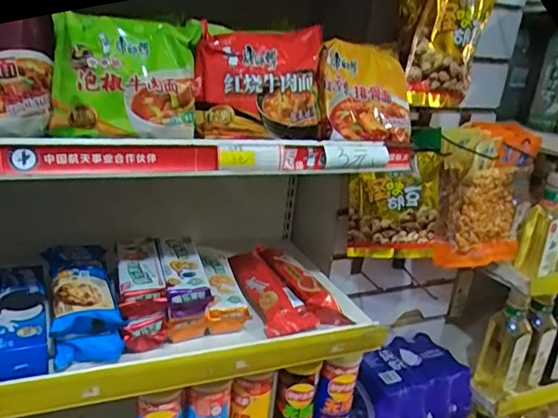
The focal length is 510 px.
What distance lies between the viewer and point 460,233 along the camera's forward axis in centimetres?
92.8

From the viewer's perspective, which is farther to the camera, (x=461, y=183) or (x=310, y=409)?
(x=461, y=183)

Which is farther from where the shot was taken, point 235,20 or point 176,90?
point 235,20

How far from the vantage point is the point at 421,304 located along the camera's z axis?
110.9 cm

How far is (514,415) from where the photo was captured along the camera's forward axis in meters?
1.169

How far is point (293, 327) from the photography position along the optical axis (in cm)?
72.5

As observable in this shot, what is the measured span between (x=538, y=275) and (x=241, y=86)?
73.4 centimetres

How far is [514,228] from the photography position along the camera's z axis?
103.5cm

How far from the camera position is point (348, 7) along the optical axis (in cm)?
81.1

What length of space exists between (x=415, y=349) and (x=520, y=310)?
228mm

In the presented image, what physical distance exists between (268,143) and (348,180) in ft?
1.100

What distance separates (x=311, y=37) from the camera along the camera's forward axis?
60.0cm

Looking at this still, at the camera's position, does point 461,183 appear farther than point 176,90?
Yes

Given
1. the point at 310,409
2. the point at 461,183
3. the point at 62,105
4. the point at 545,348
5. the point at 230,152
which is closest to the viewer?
the point at 62,105

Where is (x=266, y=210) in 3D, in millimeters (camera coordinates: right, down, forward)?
(-24, 4, 1002)

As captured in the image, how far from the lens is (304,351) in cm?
70.3

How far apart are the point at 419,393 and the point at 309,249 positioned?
34.9 centimetres

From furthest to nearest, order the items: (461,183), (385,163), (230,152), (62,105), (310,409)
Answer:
(461,183)
(310,409)
(385,163)
(230,152)
(62,105)

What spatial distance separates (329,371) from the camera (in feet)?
2.615

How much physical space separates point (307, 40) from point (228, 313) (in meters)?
0.369

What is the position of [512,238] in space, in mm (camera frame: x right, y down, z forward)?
(454, 58, 991)

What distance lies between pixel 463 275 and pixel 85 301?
1.027m

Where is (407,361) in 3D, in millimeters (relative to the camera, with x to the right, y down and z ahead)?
(253, 301, 1004)
